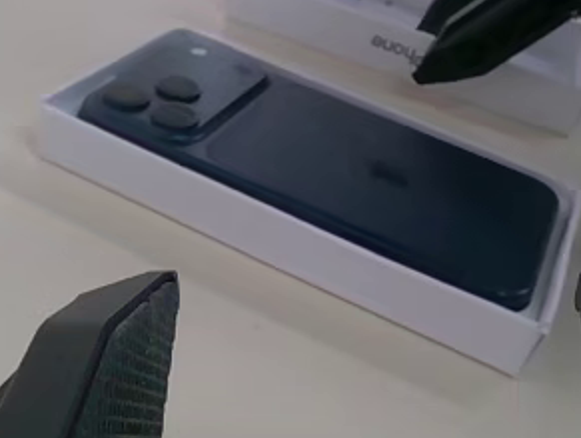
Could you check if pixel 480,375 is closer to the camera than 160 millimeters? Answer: no
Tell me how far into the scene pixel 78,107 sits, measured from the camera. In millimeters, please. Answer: 268 millimeters
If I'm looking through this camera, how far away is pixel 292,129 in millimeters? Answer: 269 millimeters
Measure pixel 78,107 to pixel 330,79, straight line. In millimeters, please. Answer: 136 millimeters
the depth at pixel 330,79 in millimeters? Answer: 367 millimeters
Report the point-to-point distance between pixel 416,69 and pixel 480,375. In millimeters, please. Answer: 166 millimeters
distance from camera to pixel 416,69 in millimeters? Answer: 347 millimeters
